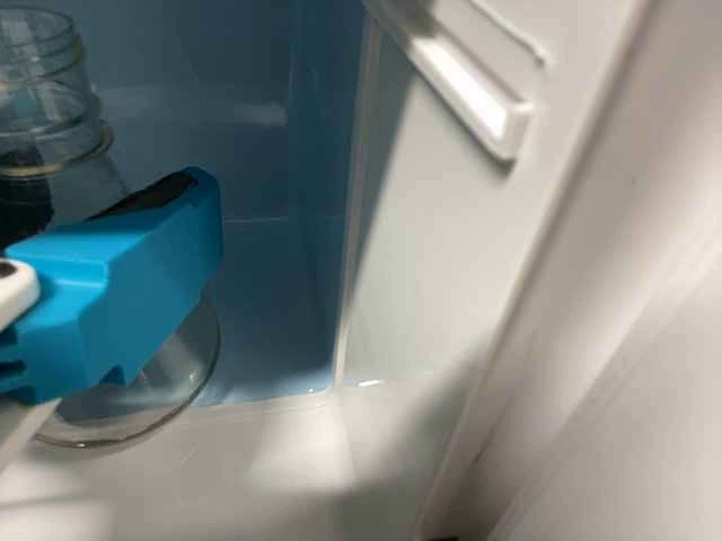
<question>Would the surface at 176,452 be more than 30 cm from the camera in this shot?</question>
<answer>no</answer>
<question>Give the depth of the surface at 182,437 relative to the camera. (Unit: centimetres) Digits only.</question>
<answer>16.4</answer>
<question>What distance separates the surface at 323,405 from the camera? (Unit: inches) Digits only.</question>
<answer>7.1</answer>
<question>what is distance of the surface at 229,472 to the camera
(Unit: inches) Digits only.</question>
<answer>6.2</answer>
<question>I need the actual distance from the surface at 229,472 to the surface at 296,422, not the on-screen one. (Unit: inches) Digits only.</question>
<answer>1.1</answer>
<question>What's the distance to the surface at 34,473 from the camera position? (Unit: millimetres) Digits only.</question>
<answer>150</answer>
